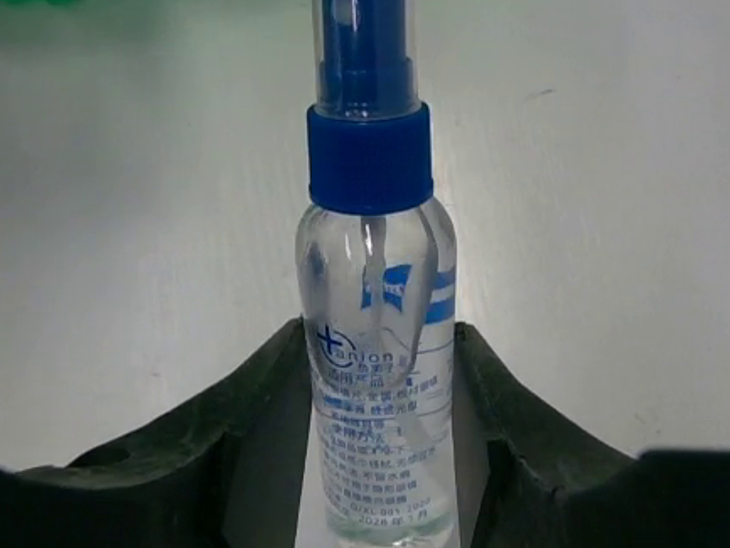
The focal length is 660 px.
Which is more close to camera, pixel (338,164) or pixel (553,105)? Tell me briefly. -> Going with pixel (338,164).
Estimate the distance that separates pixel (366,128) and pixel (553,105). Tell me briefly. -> They're about 244 millimetres apart.
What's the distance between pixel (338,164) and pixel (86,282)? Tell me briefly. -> Looks like 266 millimetres.
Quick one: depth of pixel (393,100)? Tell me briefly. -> Approximately 107 millimetres.
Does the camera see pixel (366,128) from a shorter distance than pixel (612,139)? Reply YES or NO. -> YES.
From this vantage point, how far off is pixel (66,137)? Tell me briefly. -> About 357 millimetres from the camera.
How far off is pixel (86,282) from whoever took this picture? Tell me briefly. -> Close to 339 millimetres.
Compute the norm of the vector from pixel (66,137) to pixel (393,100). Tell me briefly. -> They're about 301 millimetres apart.
